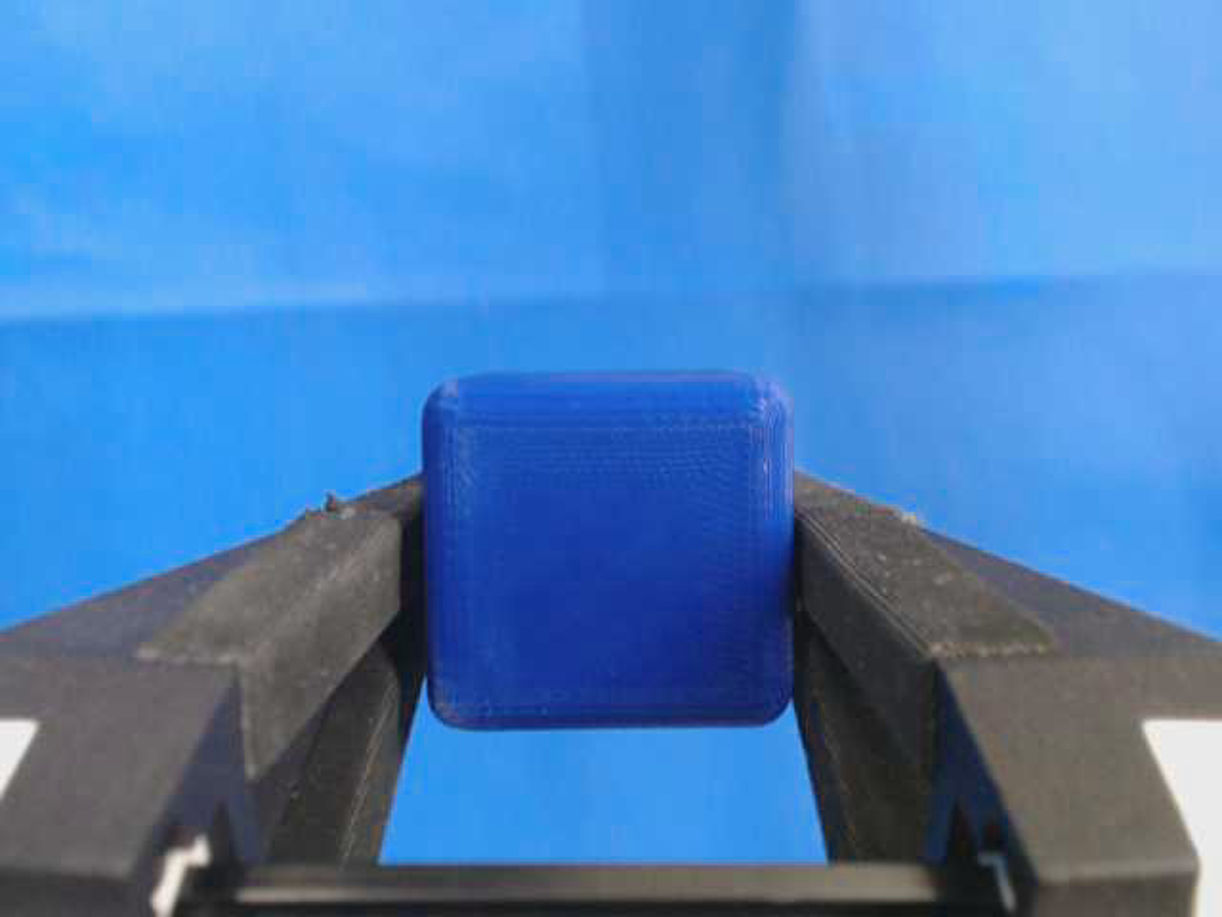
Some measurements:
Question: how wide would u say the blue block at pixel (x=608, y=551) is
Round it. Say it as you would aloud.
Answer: four centimetres

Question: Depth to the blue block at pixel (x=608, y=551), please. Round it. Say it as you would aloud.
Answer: fourteen centimetres

